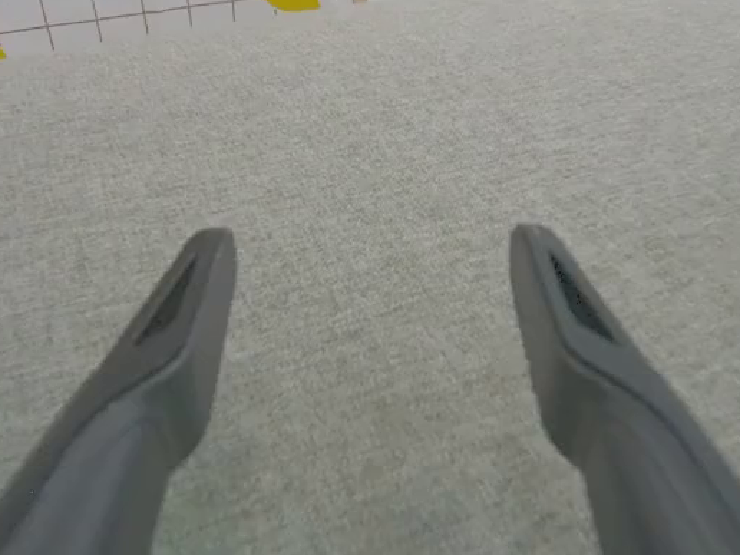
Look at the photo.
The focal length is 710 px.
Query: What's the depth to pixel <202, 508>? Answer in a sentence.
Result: The range from the camera to pixel <202, 508> is 106mm.
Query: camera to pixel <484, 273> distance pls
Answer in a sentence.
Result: From where the picture was taken, pixel <484, 273> is about 145mm away.
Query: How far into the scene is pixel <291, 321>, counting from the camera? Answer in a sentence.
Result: From the viewpoint of this photo, pixel <291, 321> is 134mm away.
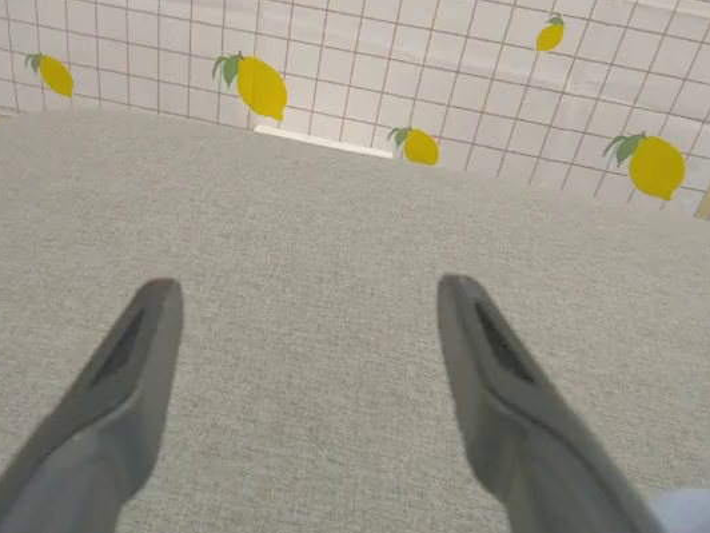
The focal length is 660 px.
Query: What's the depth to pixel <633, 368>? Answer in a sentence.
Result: The range from the camera to pixel <633, 368> is 311mm.
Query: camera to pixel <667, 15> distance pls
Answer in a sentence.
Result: From where the picture was taken, pixel <667, 15> is about 845mm away.
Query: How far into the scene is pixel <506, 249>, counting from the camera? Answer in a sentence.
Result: From the viewpoint of this photo, pixel <506, 249> is 384mm away.
